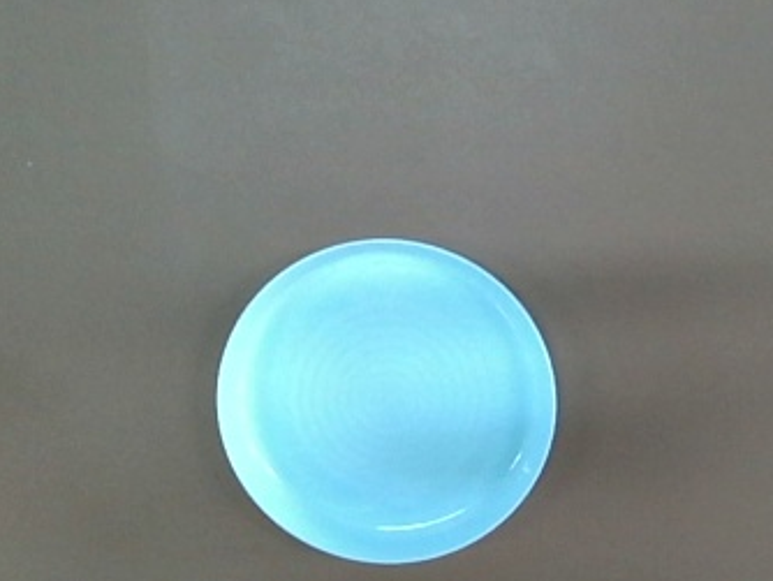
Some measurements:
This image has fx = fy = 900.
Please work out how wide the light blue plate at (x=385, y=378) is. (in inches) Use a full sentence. To fit around the light blue plate at (x=385, y=378), the fingers should spread 7 in.
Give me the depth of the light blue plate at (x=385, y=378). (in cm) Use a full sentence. The light blue plate at (x=385, y=378) is at a depth of 50 cm.
